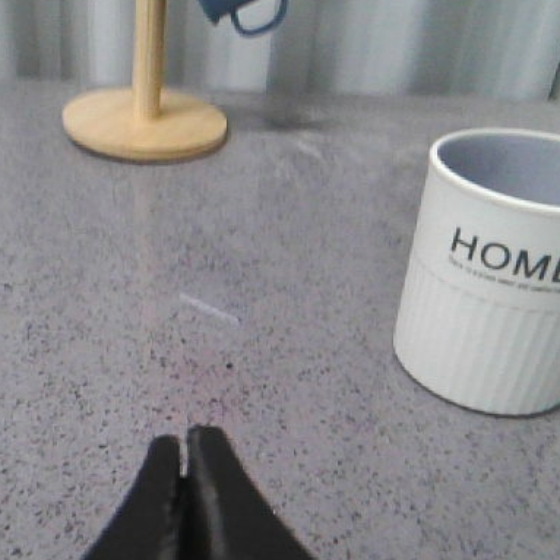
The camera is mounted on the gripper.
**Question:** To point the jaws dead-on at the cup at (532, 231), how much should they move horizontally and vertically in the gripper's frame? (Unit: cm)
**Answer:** 12.0cm to the right, 0.1cm up.

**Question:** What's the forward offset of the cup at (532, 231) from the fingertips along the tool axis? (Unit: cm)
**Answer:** 14.6cm.

